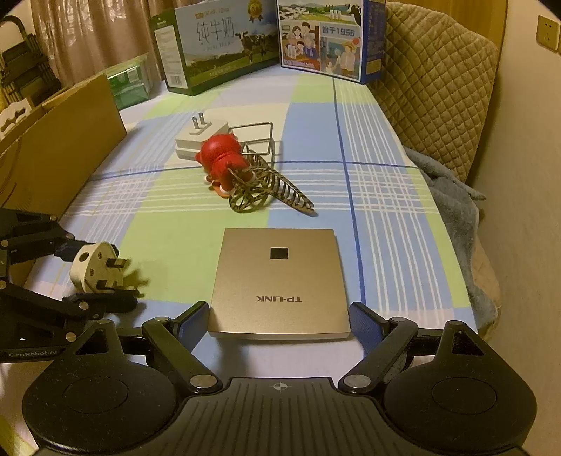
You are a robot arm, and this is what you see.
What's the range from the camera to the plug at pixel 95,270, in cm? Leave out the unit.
15.6

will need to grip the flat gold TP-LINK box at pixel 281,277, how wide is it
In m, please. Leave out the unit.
0.079

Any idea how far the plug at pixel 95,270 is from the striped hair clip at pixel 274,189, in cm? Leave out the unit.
17.0

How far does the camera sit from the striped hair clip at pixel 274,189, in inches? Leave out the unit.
9.5

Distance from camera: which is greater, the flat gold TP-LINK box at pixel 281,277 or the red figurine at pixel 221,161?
red figurine

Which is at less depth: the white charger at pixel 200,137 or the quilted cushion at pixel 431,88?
white charger

